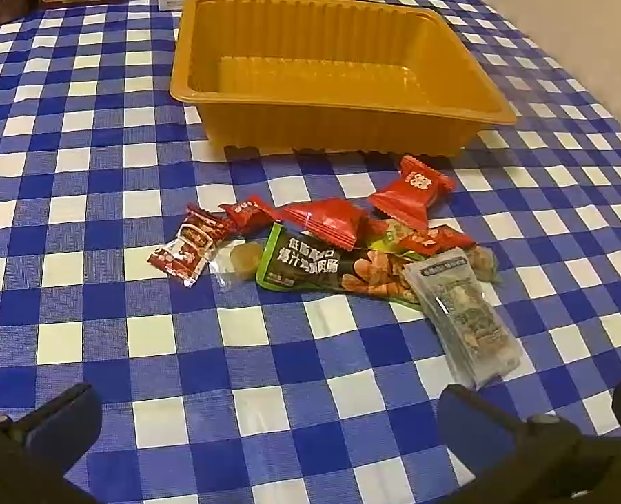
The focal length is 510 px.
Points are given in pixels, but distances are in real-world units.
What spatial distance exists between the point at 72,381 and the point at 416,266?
218 mm

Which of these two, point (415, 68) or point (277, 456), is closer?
point (277, 456)

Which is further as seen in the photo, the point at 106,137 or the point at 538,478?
the point at 106,137

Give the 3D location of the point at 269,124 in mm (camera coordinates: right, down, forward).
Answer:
(-31, -99, 389)

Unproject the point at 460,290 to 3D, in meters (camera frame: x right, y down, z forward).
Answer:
(0.094, 0.024, 0.311)

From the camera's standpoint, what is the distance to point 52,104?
0.424 meters

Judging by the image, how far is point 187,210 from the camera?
346 millimetres

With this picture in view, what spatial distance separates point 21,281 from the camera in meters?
0.296

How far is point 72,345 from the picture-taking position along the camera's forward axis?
0.276 metres

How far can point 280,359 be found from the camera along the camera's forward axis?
29.6 centimetres

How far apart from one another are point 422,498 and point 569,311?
0.190 meters

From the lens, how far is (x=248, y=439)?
0.260 m

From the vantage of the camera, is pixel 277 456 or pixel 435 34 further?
pixel 435 34

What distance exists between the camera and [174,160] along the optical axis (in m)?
0.397

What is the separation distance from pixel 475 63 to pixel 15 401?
1.524 ft

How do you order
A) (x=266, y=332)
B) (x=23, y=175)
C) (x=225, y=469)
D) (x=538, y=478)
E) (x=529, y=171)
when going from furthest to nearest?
(x=529, y=171)
(x=23, y=175)
(x=266, y=332)
(x=225, y=469)
(x=538, y=478)

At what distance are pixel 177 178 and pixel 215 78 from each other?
14.5 cm

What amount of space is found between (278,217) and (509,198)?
0.207 meters

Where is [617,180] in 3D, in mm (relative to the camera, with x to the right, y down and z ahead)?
(336, -79, 484)

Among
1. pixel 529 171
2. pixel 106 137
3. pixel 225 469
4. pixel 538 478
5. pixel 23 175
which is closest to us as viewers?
pixel 538 478

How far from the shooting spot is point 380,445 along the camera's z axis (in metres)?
0.268

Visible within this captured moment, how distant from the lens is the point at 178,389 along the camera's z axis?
0.271m

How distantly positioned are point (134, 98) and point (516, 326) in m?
0.380
